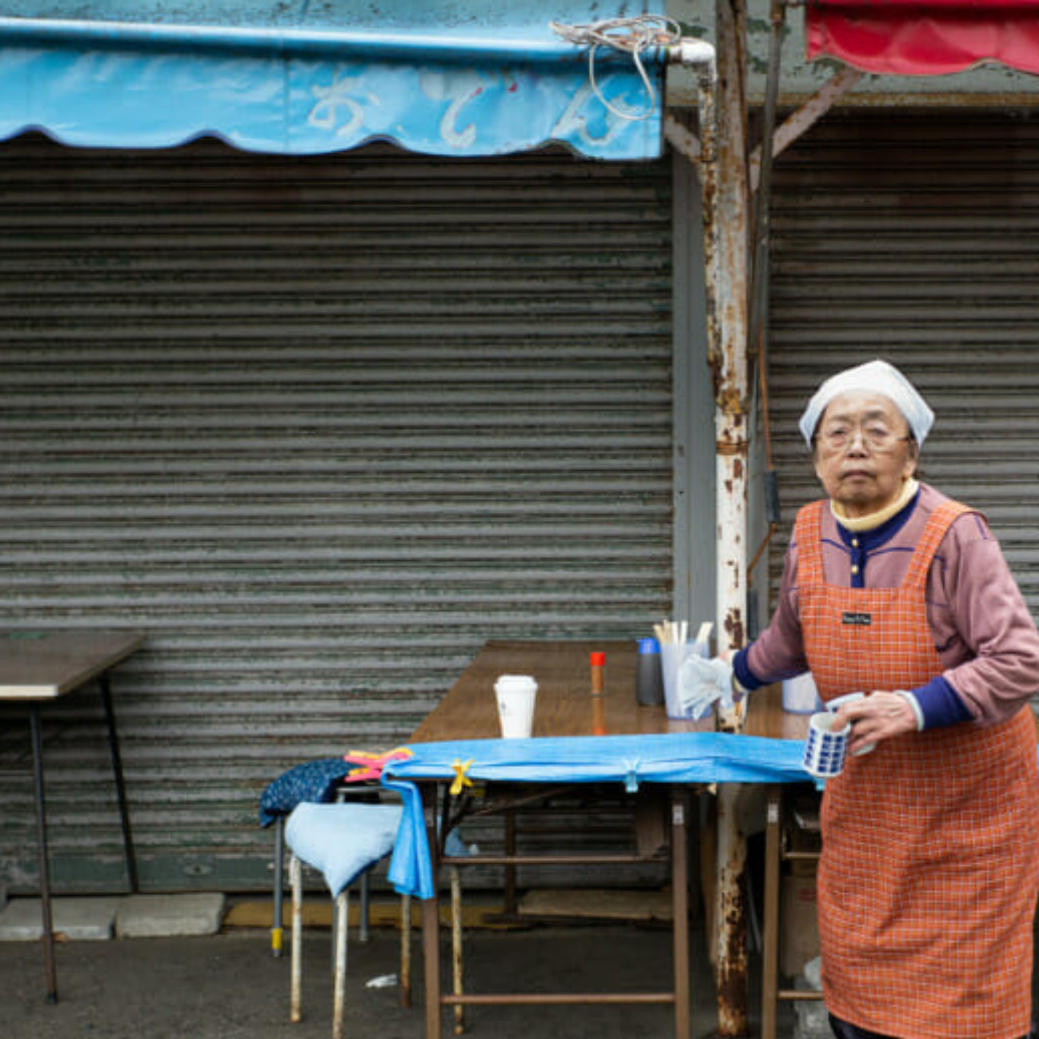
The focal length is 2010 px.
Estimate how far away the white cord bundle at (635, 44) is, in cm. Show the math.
Endpoints: (551, 30), (680, 30)
True span ≈ 32.4 cm
Span in the image = 680 - 551 = 129 px
Depth = focal length × true span / span in the image = 2010 × 32.4 / 129 = 504.8 cm
